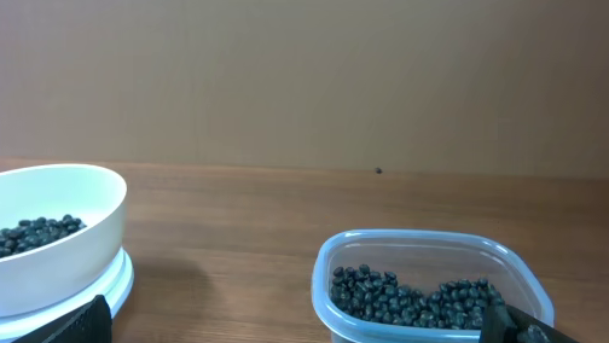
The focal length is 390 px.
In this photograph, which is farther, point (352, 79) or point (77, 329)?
point (352, 79)

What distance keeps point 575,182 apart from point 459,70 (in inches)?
10.09

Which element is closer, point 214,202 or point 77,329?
point 77,329

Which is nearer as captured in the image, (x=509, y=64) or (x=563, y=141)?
(x=509, y=64)

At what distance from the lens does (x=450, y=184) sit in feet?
1.941

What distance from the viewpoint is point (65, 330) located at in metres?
0.076

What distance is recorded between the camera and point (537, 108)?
0.573 metres

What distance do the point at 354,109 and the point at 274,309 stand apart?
1.121ft

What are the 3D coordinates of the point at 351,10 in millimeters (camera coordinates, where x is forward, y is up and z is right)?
(536, 219, 63)

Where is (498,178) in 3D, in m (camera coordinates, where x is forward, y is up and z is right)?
(0.611, -0.011, 0.302)

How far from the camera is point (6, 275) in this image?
0.256 metres

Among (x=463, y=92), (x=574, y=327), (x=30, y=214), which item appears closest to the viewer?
(x=574, y=327)

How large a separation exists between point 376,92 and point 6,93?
587 millimetres

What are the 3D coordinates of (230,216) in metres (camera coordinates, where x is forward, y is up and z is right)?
(0.501, -0.058, -0.095)

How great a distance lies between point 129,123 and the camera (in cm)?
63.0

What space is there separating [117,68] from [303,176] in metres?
0.328

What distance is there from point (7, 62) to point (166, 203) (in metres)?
0.352

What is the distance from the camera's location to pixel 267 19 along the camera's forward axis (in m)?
0.549

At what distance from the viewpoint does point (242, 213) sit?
1.666ft

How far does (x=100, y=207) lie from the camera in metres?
0.385

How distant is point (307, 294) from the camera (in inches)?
14.70

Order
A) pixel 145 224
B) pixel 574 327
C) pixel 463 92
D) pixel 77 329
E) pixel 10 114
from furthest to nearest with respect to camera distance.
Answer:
1. pixel 10 114
2. pixel 463 92
3. pixel 145 224
4. pixel 574 327
5. pixel 77 329

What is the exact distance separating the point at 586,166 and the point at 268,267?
1.722ft
